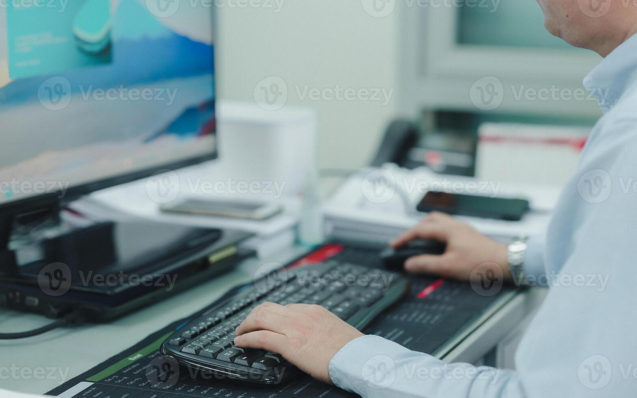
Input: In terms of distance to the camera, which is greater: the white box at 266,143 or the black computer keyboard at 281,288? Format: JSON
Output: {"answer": "white box"}
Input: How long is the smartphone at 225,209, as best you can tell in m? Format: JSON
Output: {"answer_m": 0.2}
